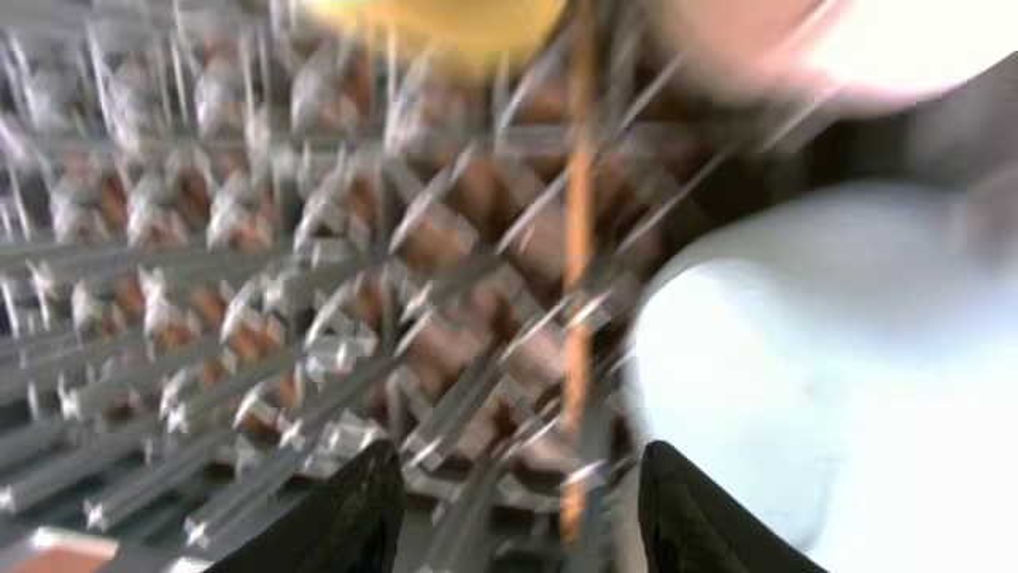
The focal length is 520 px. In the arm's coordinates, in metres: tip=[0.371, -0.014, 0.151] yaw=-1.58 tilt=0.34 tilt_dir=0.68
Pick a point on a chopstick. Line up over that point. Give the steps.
Chopstick: at (578, 239)
Where the gripper would land: (580, 303)
Offset right in the image: about -0.002 m
Offset up in the image: about 0.028 m
Image right, in the arm's axes = (cos(yaw), sin(yaw)) = (cos(-1.58), sin(-1.58)) = (-0.009, -1.000)
Image up, in the arm's axes = (-sin(yaw), cos(yaw)) = (1.000, -0.009)
Move = offset right * image right + offset up * image up = -0.002 * (-0.009, -1.000) + 0.028 * (1.000, -0.009) = (0.028, 0.002) m
Goal = tip + move = (0.371, -0.014) + (0.028, 0.002) = (0.399, -0.012) m
Length of the move = sqrt(0.028^2 + 0.002^2) = 0.028 m
Lined up already (within 0.02 m)? 0.028 >= 0.02, so no
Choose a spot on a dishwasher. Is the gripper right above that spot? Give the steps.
Dishwasher: at (190, 319)
Where the gripper would land: (580, 303)
Offset right in the image: about -0.222 m
Offset up in the image: about -0.025 m
Image right, in the arm's axes = (cos(yaw), sin(yaw)) = (cos(-1.58), sin(-1.58)) = (-0.009, -1.000)
Image up, in the arm's axes = (-sin(yaw), cos(yaw)) = (1.000, -0.009)
Move = offset right * image right + offset up * image up = -0.222 * (-0.009, -1.000) + (-0.025) * (1.000, -0.009) = (-0.023, 0.222) m
Goal = tip + move = (0.371, -0.014) + (-0.023, 0.222) = (0.348, 0.208) m
Length of the move = sqrt((-0.023)^2 + 0.222^2) = 0.223 m
Lined up (within 0.02 m)? 0.223 >= 0.02, so no
